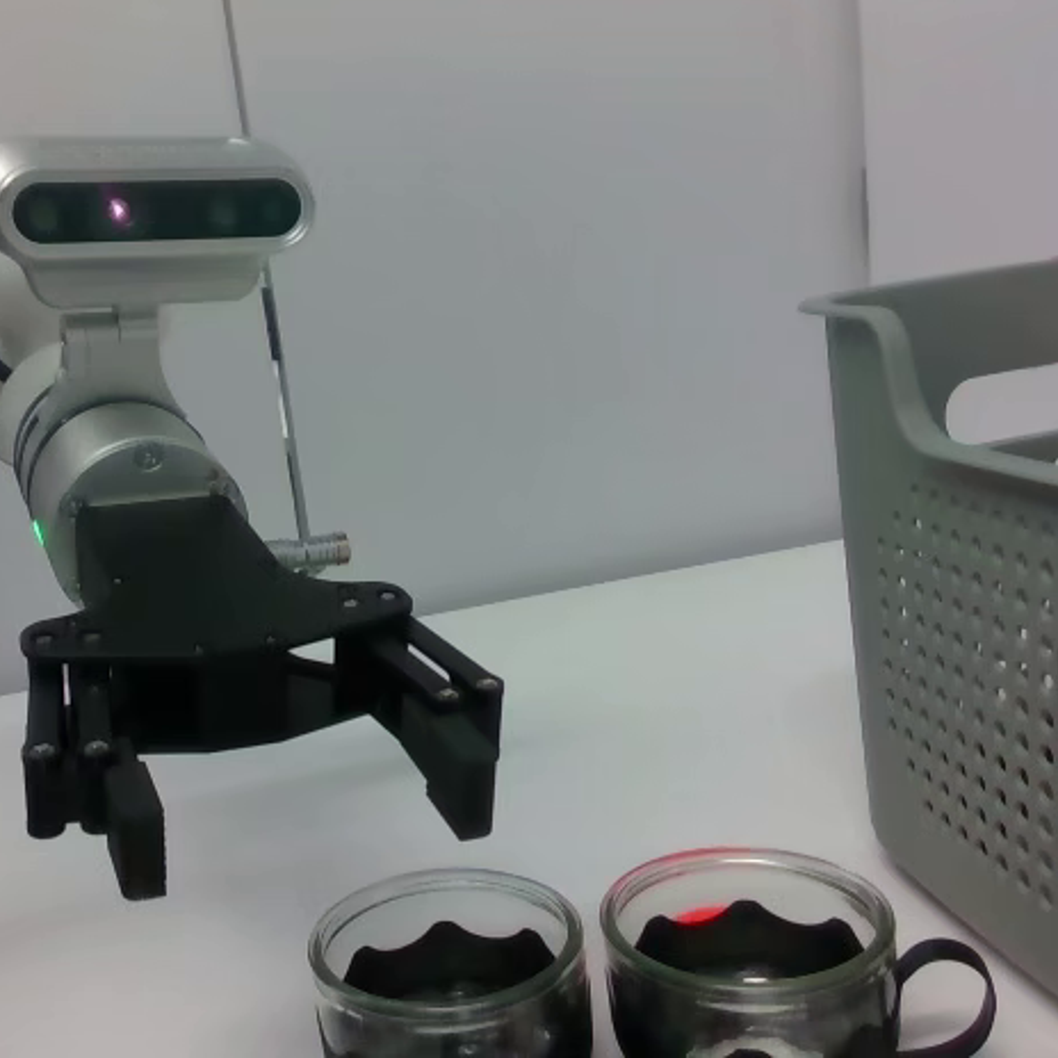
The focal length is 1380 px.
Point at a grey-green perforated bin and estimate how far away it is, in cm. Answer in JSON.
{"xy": [951, 523], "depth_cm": 39.6}
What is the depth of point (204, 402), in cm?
84.0
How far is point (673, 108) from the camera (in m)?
0.830
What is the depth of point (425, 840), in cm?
55.8
